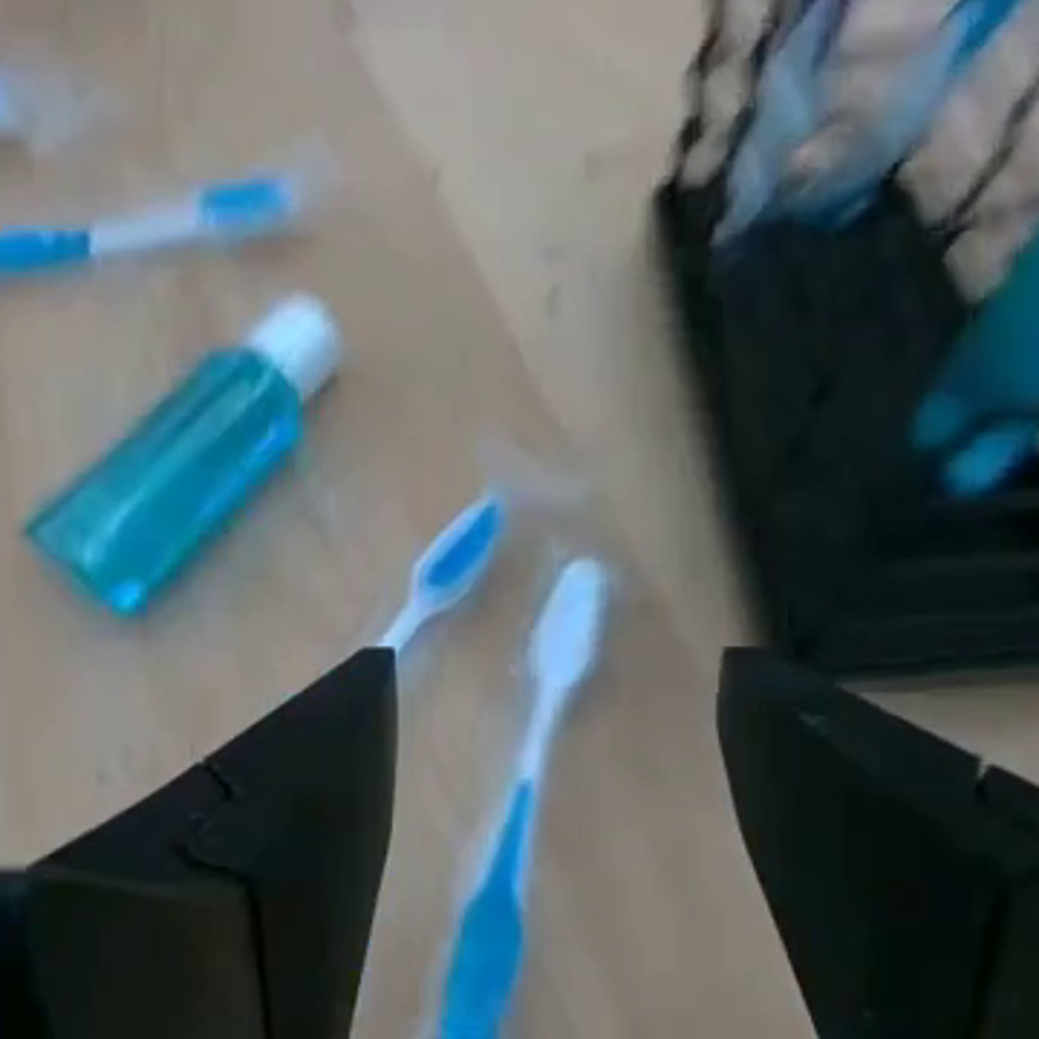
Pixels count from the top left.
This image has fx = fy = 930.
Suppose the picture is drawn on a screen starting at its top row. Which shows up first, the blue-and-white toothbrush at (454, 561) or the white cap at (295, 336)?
the white cap
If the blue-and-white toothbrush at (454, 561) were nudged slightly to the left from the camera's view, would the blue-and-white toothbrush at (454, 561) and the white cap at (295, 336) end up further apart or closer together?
closer together
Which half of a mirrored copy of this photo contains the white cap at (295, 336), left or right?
right
